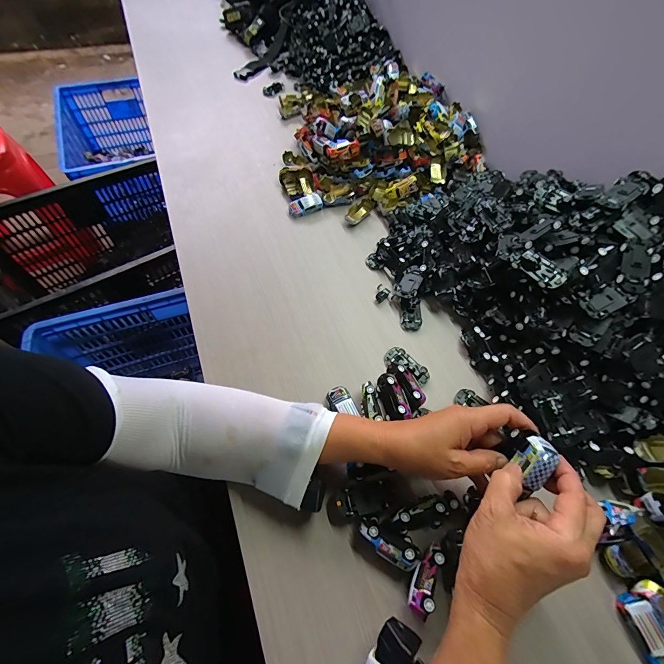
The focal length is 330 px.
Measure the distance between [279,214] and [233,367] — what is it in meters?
0.279

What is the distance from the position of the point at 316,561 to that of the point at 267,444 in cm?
12.8

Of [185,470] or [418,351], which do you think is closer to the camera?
[185,470]

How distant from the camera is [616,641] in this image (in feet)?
1.001

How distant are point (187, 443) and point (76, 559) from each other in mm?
127

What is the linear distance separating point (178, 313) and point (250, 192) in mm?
447

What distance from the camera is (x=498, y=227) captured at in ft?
1.442

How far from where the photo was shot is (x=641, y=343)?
358 mm

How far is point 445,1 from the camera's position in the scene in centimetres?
93.7

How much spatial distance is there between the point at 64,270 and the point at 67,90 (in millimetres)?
673

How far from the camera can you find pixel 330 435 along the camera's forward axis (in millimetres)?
316

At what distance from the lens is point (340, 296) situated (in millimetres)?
490

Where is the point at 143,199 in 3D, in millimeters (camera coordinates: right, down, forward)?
(-678, -476, 1187)

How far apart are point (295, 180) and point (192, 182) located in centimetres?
18.0

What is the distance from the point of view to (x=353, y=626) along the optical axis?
11.99 inches

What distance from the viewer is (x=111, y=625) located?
7.57 inches

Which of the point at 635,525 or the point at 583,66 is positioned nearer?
the point at 635,525

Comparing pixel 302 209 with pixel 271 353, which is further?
pixel 302 209

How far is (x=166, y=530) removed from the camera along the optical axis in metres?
0.258

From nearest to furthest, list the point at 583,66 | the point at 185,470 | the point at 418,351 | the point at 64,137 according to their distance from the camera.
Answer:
the point at 185,470 < the point at 418,351 < the point at 583,66 < the point at 64,137

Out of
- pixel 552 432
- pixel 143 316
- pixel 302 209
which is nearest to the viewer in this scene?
pixel 552 432

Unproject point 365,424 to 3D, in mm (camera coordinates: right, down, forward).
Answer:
(33, 91, 326)

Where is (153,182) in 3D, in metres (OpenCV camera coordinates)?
(-0.629, -0.526, 1.165)
